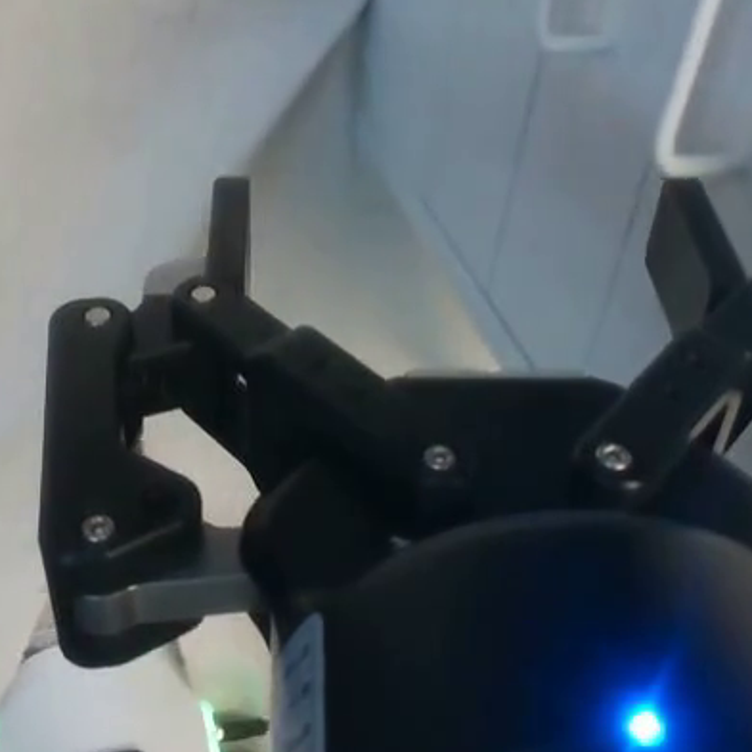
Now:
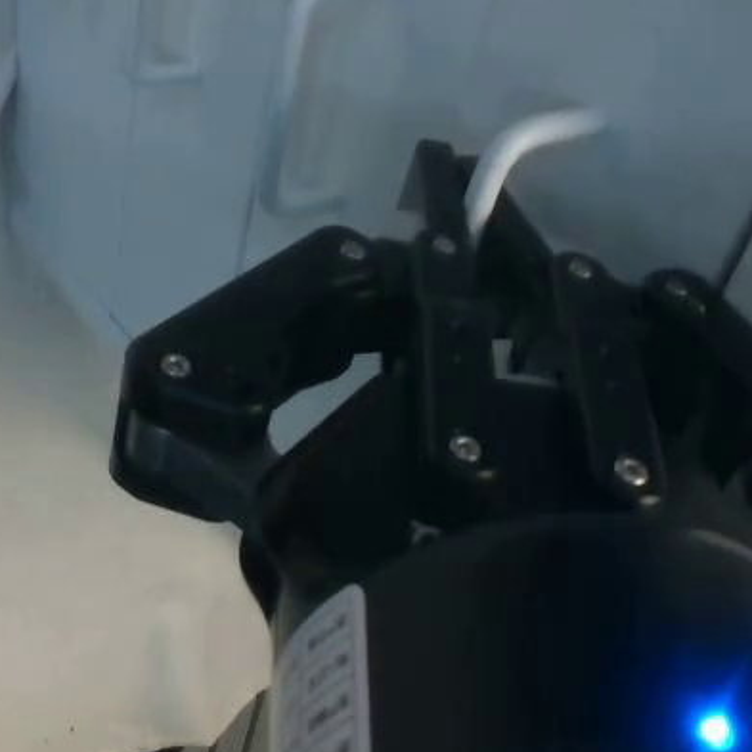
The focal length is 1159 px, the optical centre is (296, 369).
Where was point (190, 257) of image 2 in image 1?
[485, 133]
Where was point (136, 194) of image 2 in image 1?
[449, 82]
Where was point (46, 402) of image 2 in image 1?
[373, 309]
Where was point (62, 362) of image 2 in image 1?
[389, 272]
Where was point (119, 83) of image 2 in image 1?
out of view
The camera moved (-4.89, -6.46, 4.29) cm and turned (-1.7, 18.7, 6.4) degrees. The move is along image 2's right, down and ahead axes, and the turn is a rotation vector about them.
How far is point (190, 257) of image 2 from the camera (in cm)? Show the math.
Match in image 1: (485, 133)
Lens distortion: small
Corrected for the turn = (485, 133) rotated by (1.7, -18.7, -6.4) degrees = (74, 97)
Shift in y = 97 - 257 = -160 px
Pixels from centre = 97 - 369 = -272 px
Depth = (focal length * move down - pixels from centre * move ahead) / shift = (1159 * (-6.46) - (-272) * 4.29) / (-160) = (-7487.14 - (-1166.88)) / (-160) = -6320.26 / (-160) = 39.5 cm
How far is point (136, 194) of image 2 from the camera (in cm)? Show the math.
Match in image 1: (449, 82)
Lens distortion: small
Corrected for the turn = (449, 82) rotated by (1.7, -18.7, -6.4) degrees = (31, 46)
Shift in y = 46 - 194 = -148 px
Pixels from centre = 46 - 369 = -323 px
Depth = (focal length * move down - pixels from centre * move ahead) / shift = (1159 * (-6.46) - (-323) * 4.29) / (-148) = (-7487.14 - (-1385.67)) / (-148) = -6101.47 / (-148) = 41.2 cm
